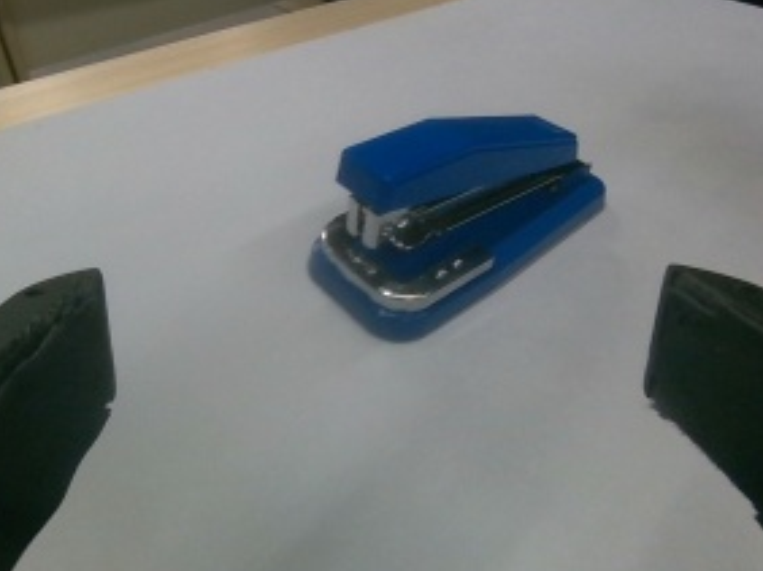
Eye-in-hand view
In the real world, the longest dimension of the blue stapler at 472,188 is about 0.11 metres.
